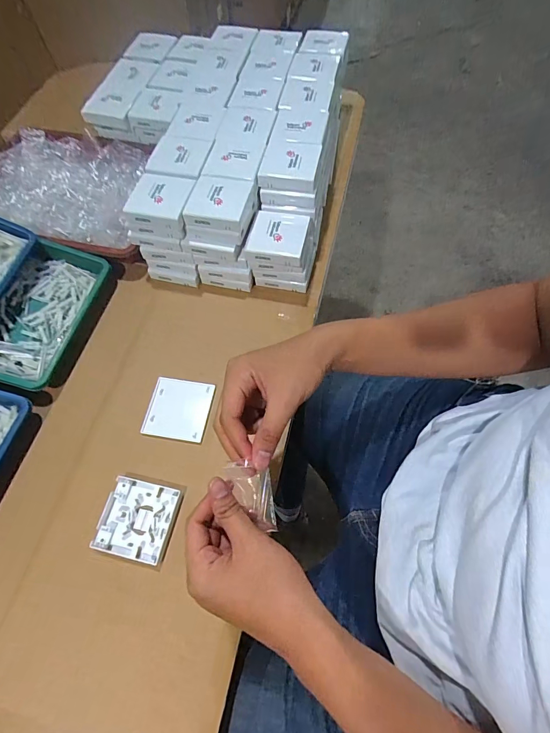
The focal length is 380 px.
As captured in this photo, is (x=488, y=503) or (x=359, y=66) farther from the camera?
(x=359, y=66)

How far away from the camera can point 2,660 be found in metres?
0.415

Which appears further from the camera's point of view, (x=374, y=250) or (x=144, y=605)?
(x=374, y=250)

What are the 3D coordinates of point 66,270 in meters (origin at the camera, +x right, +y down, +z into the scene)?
(-0.340, -0.157, 0.613)

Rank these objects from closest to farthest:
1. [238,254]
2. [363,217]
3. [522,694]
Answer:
[522,694]
[238,254]
[363,217]

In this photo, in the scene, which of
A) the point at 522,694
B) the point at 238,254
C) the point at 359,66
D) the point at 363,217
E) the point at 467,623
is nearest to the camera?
the point at 522,694

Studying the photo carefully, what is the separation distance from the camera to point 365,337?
366 millimetres

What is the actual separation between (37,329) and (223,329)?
282 millimetres

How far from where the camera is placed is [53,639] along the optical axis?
425 millimetres

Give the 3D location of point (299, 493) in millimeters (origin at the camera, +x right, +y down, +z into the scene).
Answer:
(62, 324, 954)

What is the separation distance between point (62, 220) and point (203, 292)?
0.892 ft

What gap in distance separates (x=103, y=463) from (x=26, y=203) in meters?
0.477

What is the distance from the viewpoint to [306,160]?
22.25 inches

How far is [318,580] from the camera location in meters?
0.455

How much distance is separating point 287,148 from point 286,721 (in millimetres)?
720

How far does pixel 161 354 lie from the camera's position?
58.6 centimetres

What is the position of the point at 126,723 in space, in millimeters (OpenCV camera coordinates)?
(-154, 371, 390)

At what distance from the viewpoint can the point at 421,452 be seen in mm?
385

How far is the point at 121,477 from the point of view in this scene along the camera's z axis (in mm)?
481

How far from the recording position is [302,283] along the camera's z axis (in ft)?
1.972

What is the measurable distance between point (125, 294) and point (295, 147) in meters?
0.357

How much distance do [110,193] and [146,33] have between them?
1.208 ft

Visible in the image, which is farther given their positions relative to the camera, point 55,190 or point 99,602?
point 55,190
